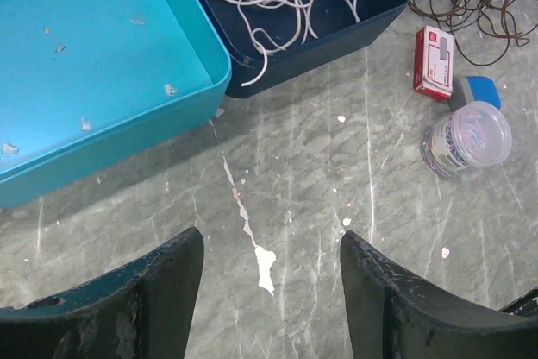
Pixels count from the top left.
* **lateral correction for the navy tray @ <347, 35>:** right
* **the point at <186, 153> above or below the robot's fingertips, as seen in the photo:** above
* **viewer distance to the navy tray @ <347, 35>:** 30.4 cm
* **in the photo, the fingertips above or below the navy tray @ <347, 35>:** below
